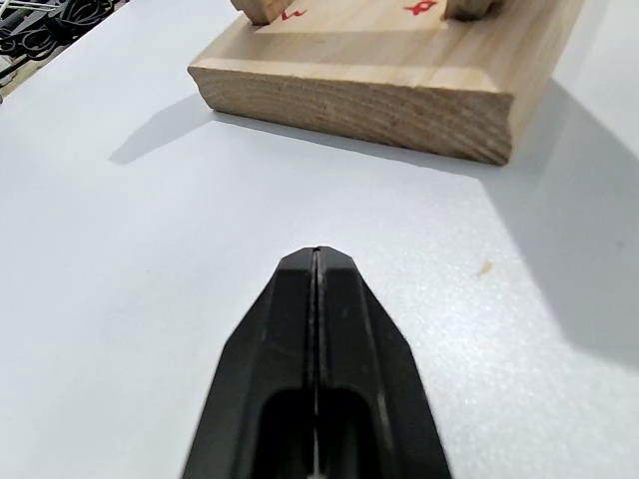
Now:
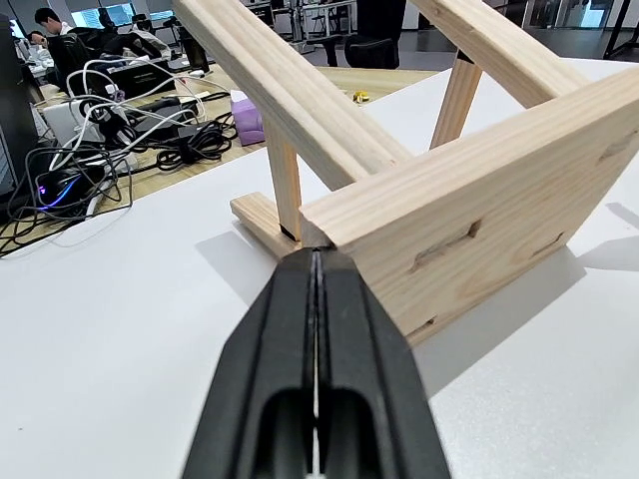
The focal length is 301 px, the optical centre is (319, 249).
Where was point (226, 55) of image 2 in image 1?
out of view
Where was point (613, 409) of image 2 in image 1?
out of view
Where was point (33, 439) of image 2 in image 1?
out of view
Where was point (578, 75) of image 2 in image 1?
out of view
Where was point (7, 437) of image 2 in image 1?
out of view
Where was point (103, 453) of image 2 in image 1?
out of view
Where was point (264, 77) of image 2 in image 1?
out of view
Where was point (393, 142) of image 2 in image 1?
out of view
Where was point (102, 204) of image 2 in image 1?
out of view
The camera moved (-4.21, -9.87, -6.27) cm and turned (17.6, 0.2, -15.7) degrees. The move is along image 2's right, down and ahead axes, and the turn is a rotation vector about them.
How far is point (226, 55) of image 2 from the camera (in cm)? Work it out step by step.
Match in image 1: out of view, so can't triangulate
Depth ≈ 16.6 cm
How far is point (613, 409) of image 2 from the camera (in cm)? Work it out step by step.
Match in image 1: out of view, so can't triangulate
Depth ≈ 17.2 cm
